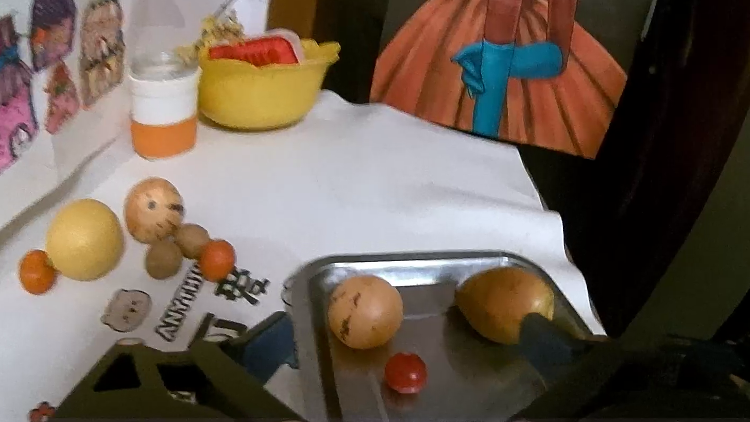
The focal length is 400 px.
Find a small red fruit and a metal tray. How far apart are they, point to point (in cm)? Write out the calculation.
Small red fruit: at (406, 372), depth ≈ 21.2 cm
Metal tray: at (563, 310), depth ≈ 28.7 cm
Difference across the image ≈ 12.4 cm
Depth difference = 28.7 - 21.2 = 7.5 cm
Distance = √(difference across the image² + depth difference²) = √(12.4² + 7.5²) = 14.5 cm
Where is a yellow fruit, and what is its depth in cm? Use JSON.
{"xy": [85, 239], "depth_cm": 20.2}
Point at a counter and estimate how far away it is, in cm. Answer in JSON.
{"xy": [350, 183], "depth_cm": 41.4}
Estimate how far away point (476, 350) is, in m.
0.257
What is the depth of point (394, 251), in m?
0.336
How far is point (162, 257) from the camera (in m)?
0.240
